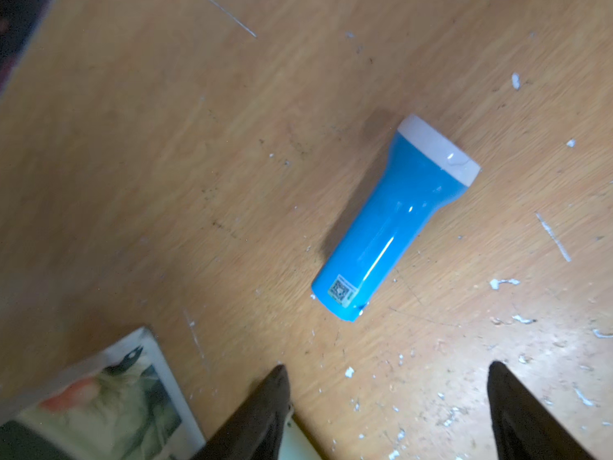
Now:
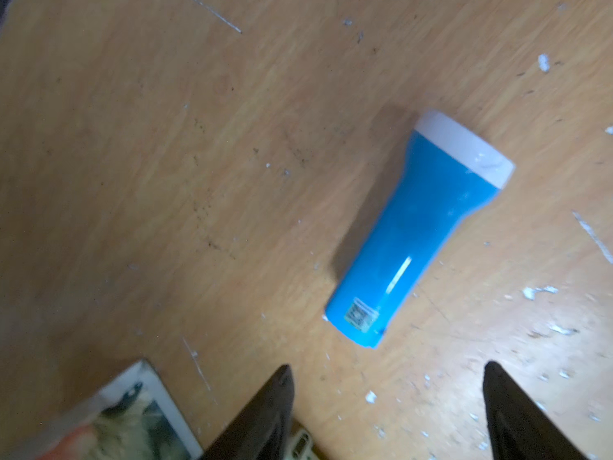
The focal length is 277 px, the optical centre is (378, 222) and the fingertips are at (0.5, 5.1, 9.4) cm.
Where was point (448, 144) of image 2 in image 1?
[423, 144]
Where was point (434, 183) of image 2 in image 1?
[412, 178]
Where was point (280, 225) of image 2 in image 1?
[279, 209]
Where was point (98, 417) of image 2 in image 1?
[101, 373]
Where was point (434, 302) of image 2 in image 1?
[411, 288]
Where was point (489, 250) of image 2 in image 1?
[462, 243]
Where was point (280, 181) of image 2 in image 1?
[281, 170]
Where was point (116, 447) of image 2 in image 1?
[115, 400]
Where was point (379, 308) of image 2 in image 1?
[359, 286]
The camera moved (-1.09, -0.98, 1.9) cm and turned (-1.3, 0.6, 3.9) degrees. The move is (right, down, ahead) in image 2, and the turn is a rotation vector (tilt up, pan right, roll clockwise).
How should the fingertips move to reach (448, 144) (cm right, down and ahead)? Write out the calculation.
Match in image 1: (423, 144)
Lens distortion: small
With the camera's turn undone = (423, 144) rotated by (1.3, -0.6, -3.9) degrees = (415, 134)
Disparity in x = 415 - 448 = -33 px
Pixels from centre = 415 - 378 = 37 px
Depth = (focal length * move right - pixels from centre * move ahead) / disparity = (277 * (-1.09) - 37 * 1.9) / (-33) = (-301.93 - 70.3) / (-33) = -372.23 / (-33) = 11.3 cm
Right of the camera ~ 2.8 cm
Down from the camera ~ -3.0 cm
Offset = (right, down, depth) - fingertips = (2.8, -3.0, 11.3) - (0.5, 5.1, 9.4) = (2.3, -8.1, 1.9) cm
If I closed now, would that point be between the fingertips? no
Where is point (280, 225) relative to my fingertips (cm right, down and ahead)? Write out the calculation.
Match in image 1: (279, 209)
Lens distortion: small, but non-square pixels can throw off triangulation
Depth ~ 17.9 cm
Right of the camera = (x - centre x) * depth / focal length = (280 - 378) * 17.9 / 277 = -6.3 cm
Down from the camera = (y - centre y) * depth / focal length = (225 - 222) * 17.9 / 277 = 0.2 cm
Offset = (right, down, depth) - fingertips = (-6.3, 0.2, 17.9) - (0.5, 5.1, 9.4) = (-6.8, -4.9, 8.5) cm
If I closed now, would that point be between the fingertips? no
